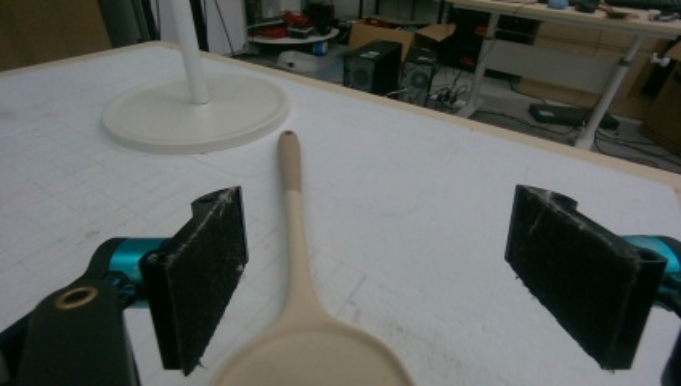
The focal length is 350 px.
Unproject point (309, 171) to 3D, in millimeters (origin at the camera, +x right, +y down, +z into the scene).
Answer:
(-28, -21, 323)

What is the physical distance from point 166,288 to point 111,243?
25mm

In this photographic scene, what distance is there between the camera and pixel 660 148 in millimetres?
1607

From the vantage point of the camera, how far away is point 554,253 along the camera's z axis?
79 mm

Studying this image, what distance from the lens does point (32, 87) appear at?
0.466 metres

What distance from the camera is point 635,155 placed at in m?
1.557

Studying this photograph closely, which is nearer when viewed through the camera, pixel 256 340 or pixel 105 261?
pixel 105 261

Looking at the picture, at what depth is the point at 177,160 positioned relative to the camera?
13.01 inches

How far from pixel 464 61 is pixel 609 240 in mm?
2721

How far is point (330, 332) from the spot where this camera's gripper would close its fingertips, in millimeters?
100

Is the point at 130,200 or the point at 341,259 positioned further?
the point at 130,200

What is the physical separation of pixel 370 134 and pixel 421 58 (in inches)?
57.48

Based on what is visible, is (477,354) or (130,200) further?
(130,200)

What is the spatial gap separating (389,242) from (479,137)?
204 millimetres

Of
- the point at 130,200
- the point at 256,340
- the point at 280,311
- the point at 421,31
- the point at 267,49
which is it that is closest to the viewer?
the point at 256,340

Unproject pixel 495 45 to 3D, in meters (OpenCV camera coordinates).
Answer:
(0.736, -0.696, 1.633)

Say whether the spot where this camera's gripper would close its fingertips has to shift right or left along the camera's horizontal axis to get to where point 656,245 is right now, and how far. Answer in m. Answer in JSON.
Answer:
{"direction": "right", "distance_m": 0.057}

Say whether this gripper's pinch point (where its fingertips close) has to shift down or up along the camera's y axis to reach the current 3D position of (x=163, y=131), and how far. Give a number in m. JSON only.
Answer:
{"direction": "up", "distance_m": 0.072}

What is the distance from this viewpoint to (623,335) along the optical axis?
64mm

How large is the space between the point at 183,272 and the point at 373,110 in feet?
1.302

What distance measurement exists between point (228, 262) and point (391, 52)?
184.0 centimetres

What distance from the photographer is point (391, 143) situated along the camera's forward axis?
1.209ft

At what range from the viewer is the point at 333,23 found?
309.8 centimetres

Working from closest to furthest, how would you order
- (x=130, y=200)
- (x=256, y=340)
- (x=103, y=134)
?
(x=256, y=340), (x=130, y=200), (x=103, y=134)

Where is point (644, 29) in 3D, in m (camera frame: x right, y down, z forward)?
(0.886, -0.475, 1.006)

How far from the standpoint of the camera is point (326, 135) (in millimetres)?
378

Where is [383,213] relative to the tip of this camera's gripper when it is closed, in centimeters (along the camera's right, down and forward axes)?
(2.6, 0.7, 16.5)
